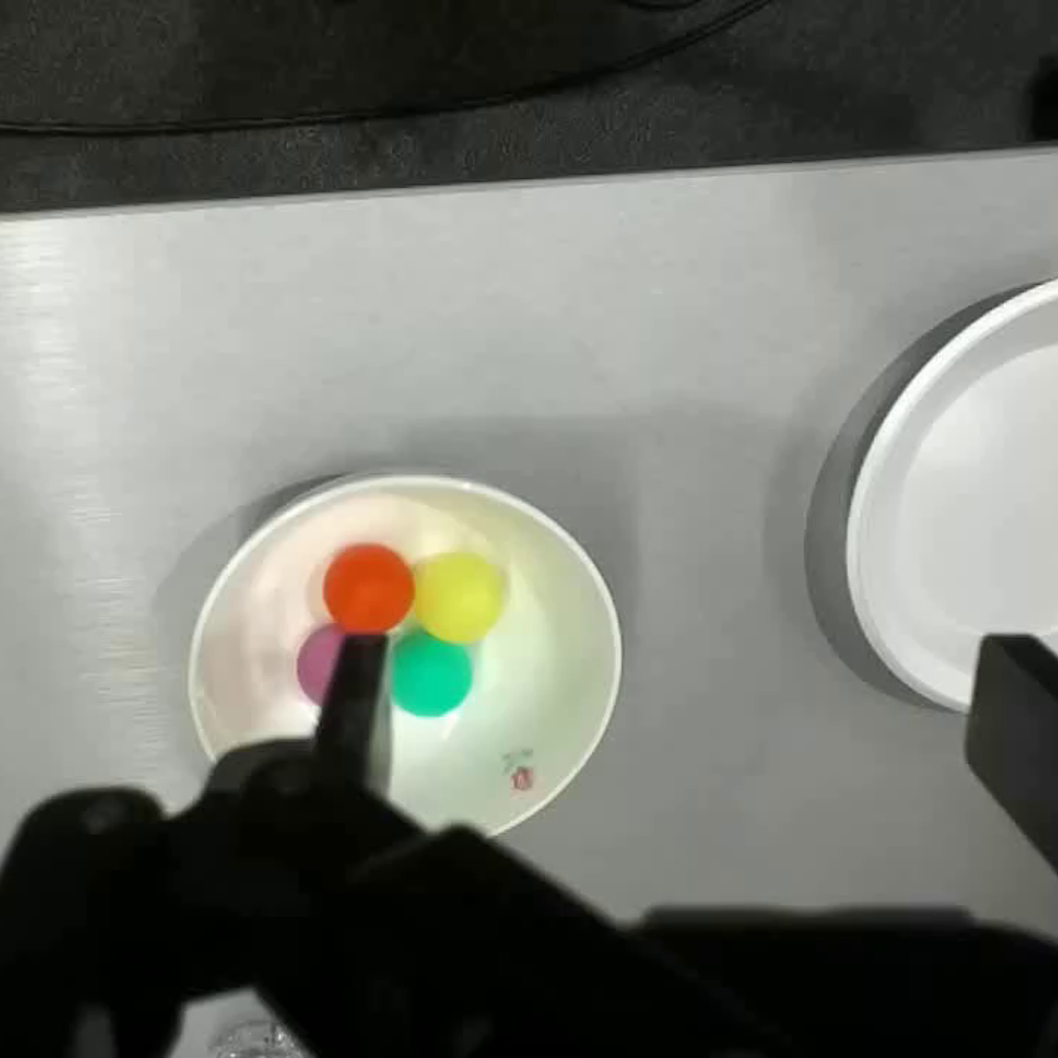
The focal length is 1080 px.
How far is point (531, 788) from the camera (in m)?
0.479
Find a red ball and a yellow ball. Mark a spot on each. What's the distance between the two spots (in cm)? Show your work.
Red ball: pixel (371, 588), depth ≈ 45.5 cm
Yellow ball: pixel (459, 597), depth ≈ 46.3 cm
Gap in the image plane ≈ 3.7 cm
Depth gap = 46.3 − 45.5 = 0.8 cm
Total distance = √(gap in the image plane² + depth gap²) = √(3.7² + 0.8²) = 3.8 cm
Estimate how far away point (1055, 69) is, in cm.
116.9
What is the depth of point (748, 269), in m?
0.470
